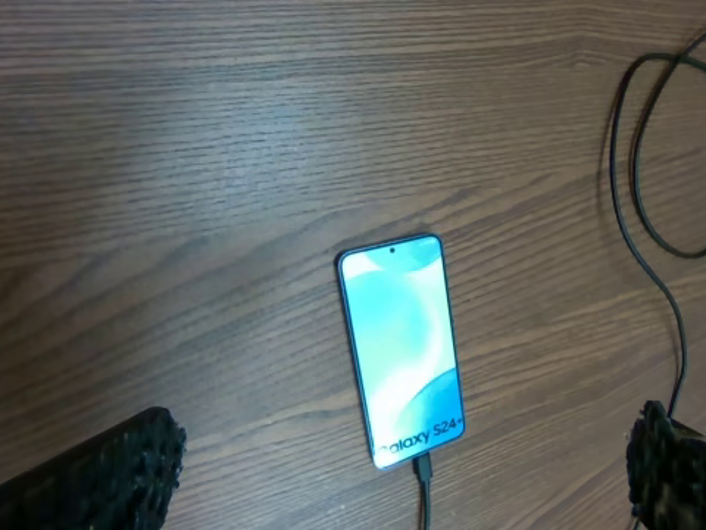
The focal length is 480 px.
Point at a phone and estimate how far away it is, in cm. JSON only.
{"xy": [391, 273], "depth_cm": 31.7}
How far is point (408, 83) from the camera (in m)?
0.314
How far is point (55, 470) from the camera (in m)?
0.067
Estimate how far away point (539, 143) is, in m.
0.368
